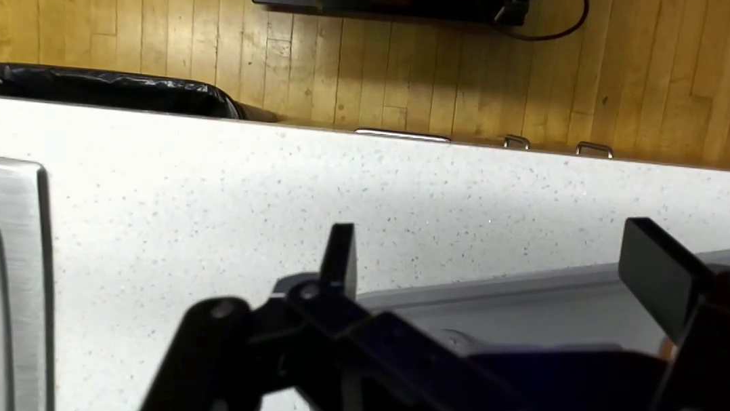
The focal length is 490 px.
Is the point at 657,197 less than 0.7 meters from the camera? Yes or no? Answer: Yes.
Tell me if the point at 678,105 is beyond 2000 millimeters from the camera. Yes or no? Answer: No.
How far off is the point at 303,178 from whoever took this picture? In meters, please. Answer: 0.369 meters.
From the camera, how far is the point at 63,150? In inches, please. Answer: 14.6 inches.
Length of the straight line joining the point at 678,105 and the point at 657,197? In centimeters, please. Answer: 100.3 centimeters.
